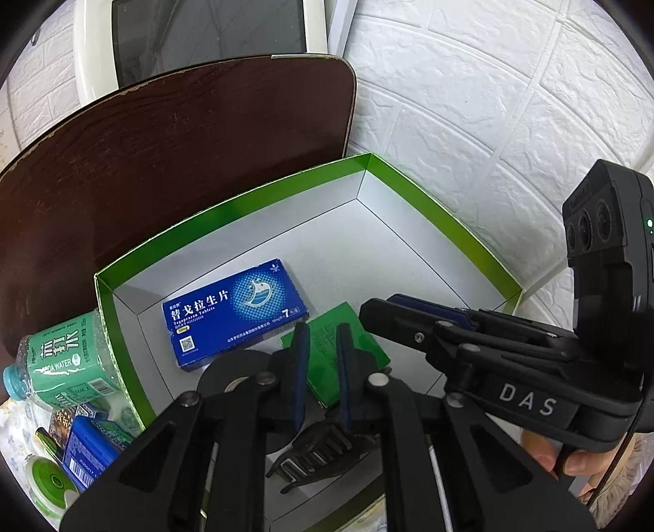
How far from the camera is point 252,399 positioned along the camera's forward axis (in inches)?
2.52

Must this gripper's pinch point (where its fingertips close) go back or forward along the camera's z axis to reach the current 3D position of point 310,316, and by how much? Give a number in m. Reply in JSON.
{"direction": "forward", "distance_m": 0.067}

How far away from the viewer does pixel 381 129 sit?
21.6 cm

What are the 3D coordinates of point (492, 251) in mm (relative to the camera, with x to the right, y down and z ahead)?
(150, -15, 195)

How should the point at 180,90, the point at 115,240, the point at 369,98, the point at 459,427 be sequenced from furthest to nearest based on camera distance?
the point at 369,98 → the point at 115,240 → the point at 180,90 → the point at 459,427

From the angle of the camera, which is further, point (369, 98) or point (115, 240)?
point (369, 98)

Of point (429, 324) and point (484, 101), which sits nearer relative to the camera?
point (429, 324)

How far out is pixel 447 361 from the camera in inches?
3.03

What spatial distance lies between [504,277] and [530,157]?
10.6cm

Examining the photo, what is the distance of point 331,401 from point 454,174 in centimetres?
20.3

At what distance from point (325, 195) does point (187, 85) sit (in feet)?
0.550

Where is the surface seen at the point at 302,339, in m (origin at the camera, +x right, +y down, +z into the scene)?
(-0.011, 0.029, 0.100)

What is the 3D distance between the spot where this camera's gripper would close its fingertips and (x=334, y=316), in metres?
0.049

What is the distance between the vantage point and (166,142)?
110mm

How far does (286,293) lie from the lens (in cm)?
18.7

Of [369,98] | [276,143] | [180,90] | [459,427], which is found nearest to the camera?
[459,427]

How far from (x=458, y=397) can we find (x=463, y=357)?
1.4 centimetres

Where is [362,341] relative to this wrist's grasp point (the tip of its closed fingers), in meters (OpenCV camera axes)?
(0.024, 0.018, 0.042)

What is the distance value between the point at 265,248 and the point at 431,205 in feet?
0.520

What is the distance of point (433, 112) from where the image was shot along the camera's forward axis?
16.8cm

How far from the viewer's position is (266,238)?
0.227 metres

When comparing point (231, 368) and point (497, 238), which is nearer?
point (231, 368)

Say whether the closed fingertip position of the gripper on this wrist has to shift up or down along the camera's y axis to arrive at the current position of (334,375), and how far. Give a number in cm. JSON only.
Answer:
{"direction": "down", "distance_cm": 3.7}

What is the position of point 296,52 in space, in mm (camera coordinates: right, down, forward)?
(-22, -148, 125)

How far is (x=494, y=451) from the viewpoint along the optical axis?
0.043 metres

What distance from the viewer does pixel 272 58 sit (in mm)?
114

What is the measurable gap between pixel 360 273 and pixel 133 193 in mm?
196
